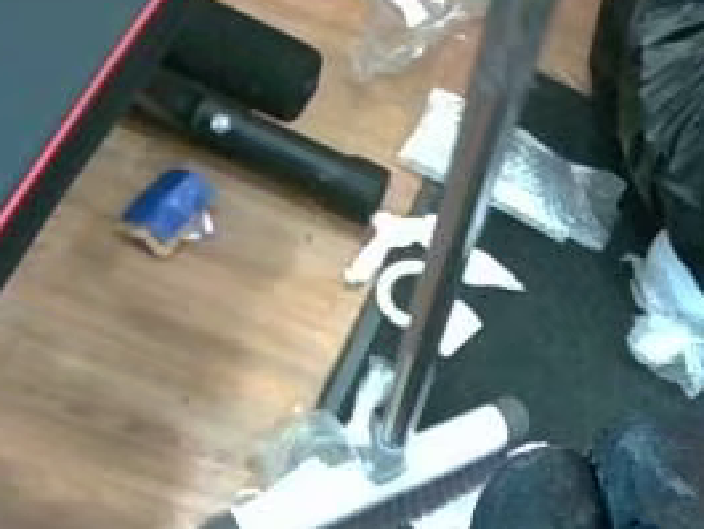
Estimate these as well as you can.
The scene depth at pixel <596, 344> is 88.9 cm.
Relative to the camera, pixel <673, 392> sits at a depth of 87.6 cm.
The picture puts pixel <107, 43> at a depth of 45.5 cm.
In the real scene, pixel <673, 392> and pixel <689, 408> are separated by 1.9 cm, point to point.
